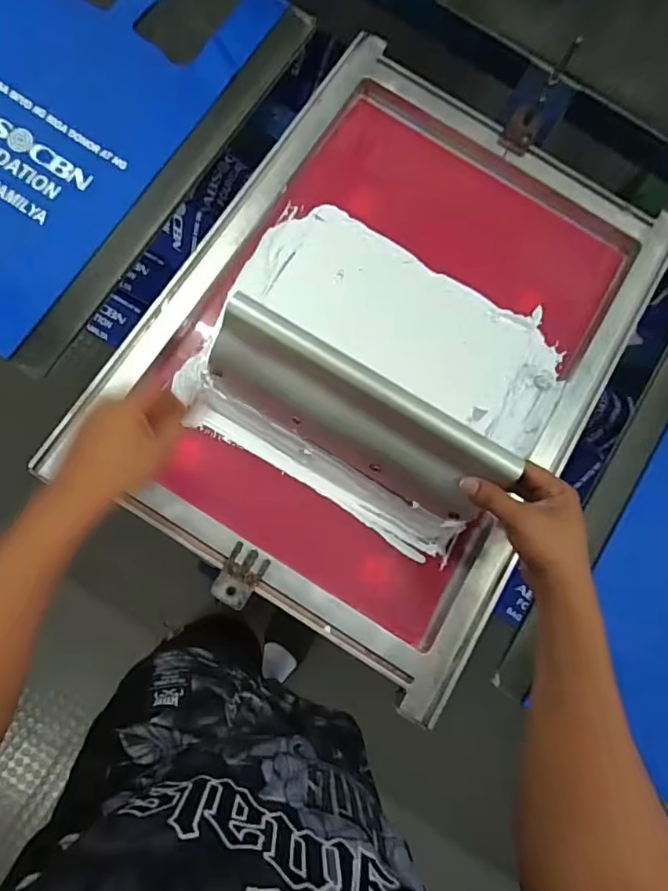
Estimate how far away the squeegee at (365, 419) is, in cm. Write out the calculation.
Edge pixels: (222, 313), (515, 487)
True size ≈ 33.5 cm
Size in pixels = sqrt((515 - 222)^2 + (487 - 313)^2) = 341 px
Focal length ≈ 510 px
Depth = focal length * true size / size in pixels = 510 * 33.5 / 341 = 50.1 cm
